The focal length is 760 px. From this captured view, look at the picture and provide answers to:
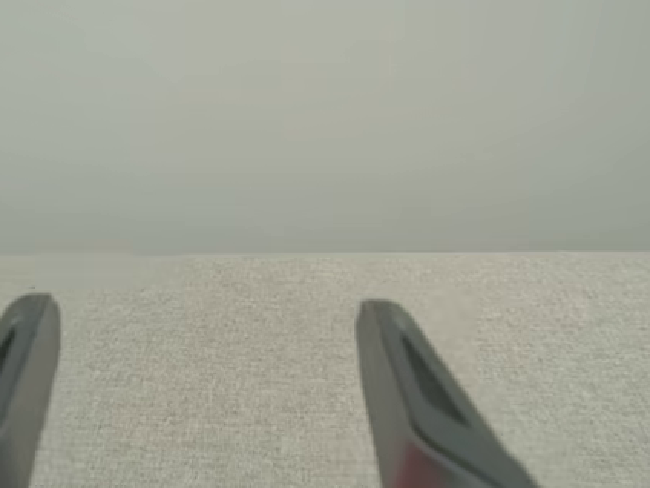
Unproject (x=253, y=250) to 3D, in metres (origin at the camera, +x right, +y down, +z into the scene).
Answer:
(-0.068, 0.007, 0.712)

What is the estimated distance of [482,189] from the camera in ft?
2.254

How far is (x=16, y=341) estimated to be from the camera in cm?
9.1

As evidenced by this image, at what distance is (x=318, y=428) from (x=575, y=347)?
0.142 m

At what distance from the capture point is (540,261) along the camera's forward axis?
484mm

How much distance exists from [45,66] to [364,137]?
28.7 cm

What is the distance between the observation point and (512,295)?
0.441 meters

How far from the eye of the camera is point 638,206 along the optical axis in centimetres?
69.5

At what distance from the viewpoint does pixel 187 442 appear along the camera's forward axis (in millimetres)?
308

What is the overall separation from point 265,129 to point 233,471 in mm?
413

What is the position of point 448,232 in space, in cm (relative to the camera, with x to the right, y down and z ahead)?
(10.6, -0.9, 70.5)

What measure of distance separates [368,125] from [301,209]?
98 millimetres

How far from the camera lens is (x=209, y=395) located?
1.107 feet

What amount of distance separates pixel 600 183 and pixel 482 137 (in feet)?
0.353

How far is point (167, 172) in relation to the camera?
681 mm

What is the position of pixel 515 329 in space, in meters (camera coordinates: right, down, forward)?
(0.094, 0.043, 0.403)

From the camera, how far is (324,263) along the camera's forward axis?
1.561 ft
